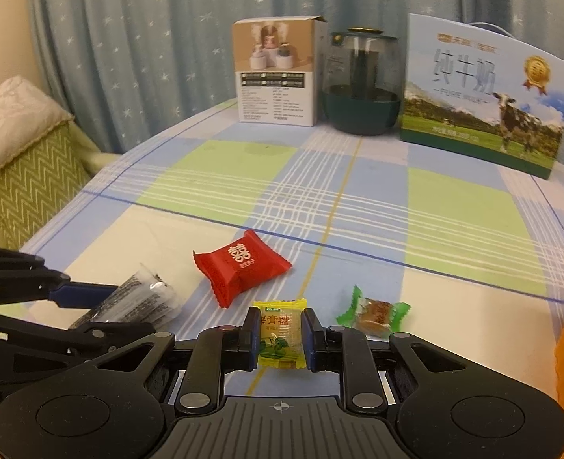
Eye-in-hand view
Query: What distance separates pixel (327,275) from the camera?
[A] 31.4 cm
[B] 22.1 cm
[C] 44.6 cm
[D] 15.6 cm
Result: B
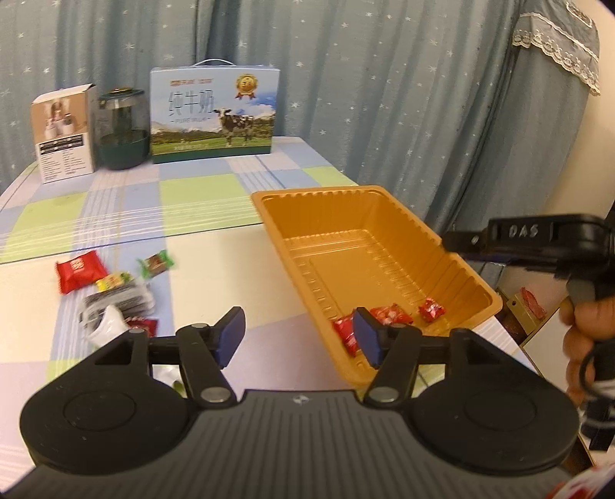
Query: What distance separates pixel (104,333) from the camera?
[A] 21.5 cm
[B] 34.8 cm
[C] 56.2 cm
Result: A
